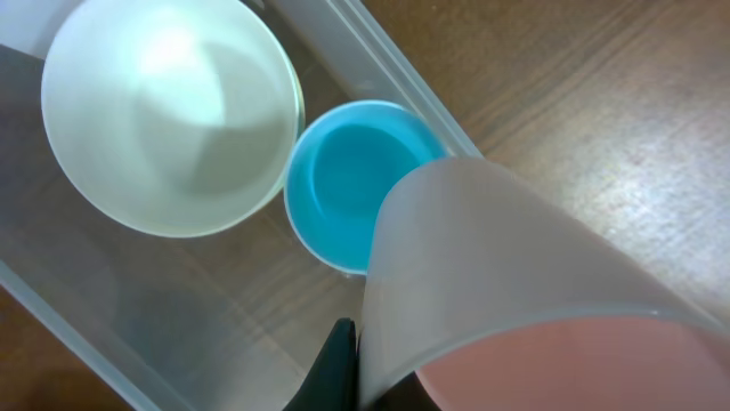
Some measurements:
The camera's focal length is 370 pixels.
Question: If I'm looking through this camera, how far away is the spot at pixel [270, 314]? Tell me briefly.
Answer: 26.7 cm or so.

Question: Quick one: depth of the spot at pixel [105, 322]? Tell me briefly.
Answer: Estimated at 26.3 cm.

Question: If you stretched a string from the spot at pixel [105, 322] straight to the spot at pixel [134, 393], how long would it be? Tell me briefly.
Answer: 5.8 cm or so.

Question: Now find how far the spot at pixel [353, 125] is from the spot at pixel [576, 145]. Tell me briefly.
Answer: Just about 17.5 cm.

